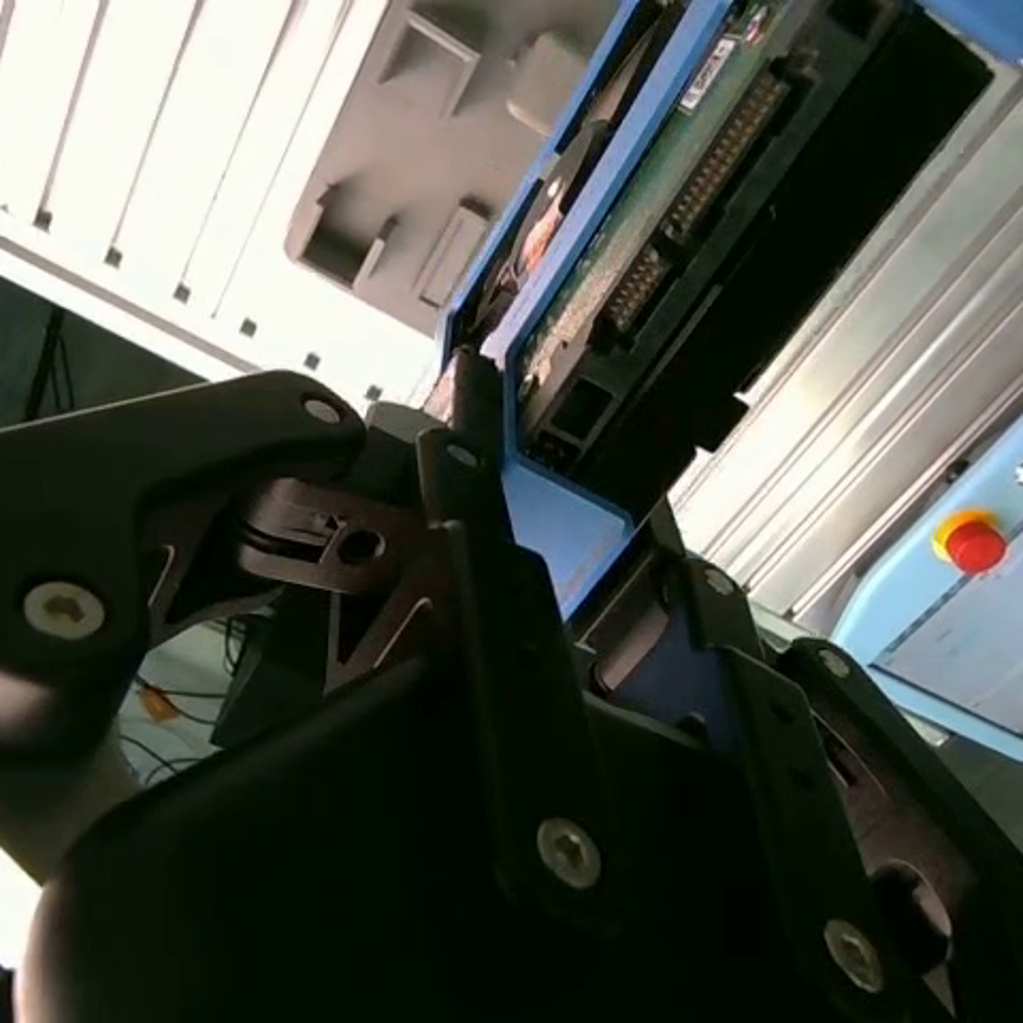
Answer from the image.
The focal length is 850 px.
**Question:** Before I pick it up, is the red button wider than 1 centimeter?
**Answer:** Yes

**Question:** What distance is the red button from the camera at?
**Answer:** About 46.9 centimeters

